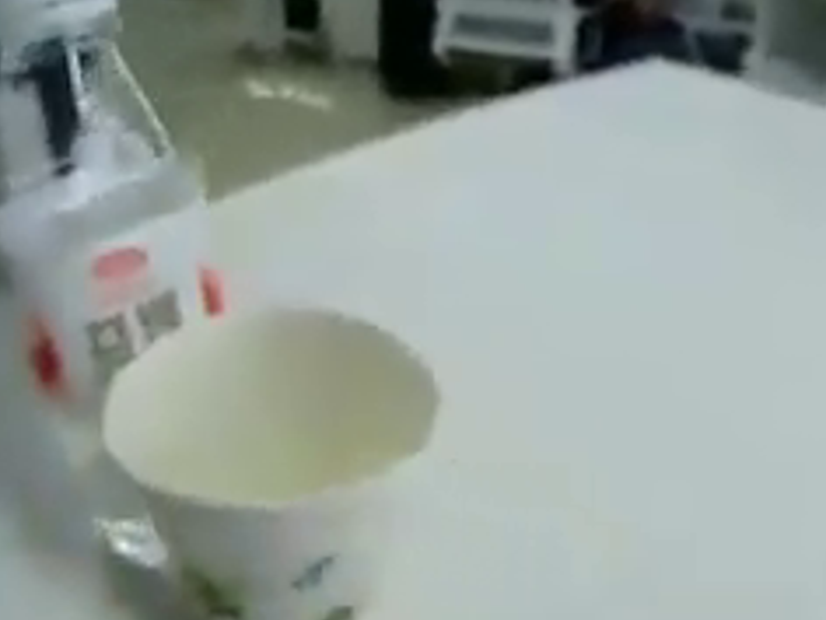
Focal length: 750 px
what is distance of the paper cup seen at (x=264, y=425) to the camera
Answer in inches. 6.7
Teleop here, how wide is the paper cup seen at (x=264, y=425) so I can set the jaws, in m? 0.065
